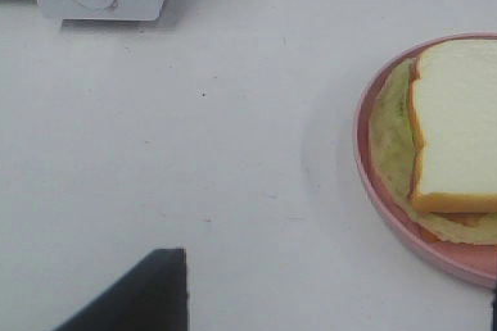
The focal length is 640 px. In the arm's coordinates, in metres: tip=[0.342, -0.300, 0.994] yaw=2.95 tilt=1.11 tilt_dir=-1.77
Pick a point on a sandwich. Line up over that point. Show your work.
Sandwich: at (496, 137)
Where the gripper would land: below the image
Gap right in the image ~ 0.104 m
Gap up in the image ~ 0.205 m
Image right, in the arm's axes = (cos(yaw), sin(yaw)) = (cos(2.95), sin(2.95)) = (-0.982, 0.190)
Image up, in the arm's axes = (-sin(yaw), cos(yaw)) = (-0.190, -0.982)
Move = gap right * image right + gap up * image up = 0.104 * (-0.982, 0.190) + 0.205 * (-0.190, -0.982) = (-0.141, -0.182) m
Goal = tip + move = (0.342, -0.300) + (-0.141, -0.182) = (0.201, -0.482) m
Distance to move = sqrt((-0.141)**2 + (-0.182)**2) = 0.230 m
Lined up before the move (within 0.02 m)? 0.230 >= 0.02, so no
